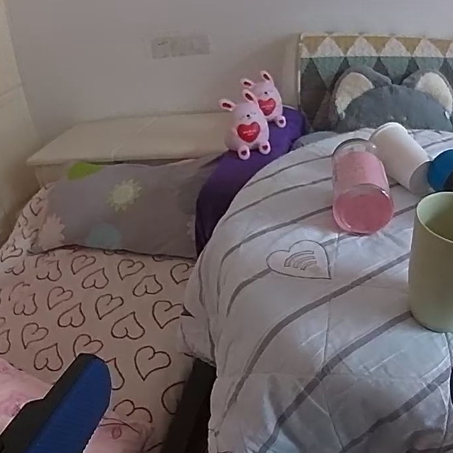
In a mirror-image copy of the picture, is the pink jar farther left than the pale green cup?
No.
Which direction word would mislead someone about where the pale green cup is relative to the pink jar, right or left?
Left.
